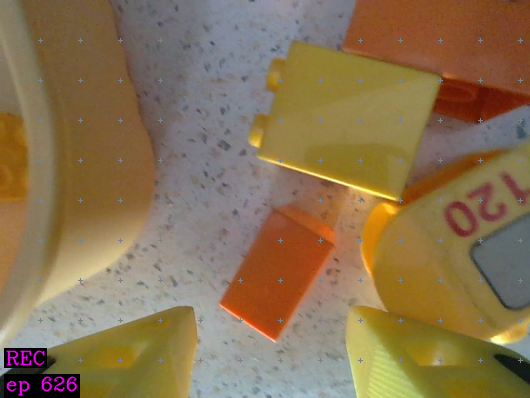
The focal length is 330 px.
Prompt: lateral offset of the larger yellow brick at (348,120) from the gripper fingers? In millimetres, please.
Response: right by 19 millimeters

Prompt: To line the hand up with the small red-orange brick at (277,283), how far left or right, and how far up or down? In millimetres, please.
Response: right by 2 millimeters / up by 15 millimeters

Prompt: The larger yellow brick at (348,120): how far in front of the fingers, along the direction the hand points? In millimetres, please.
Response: 14 millimeters

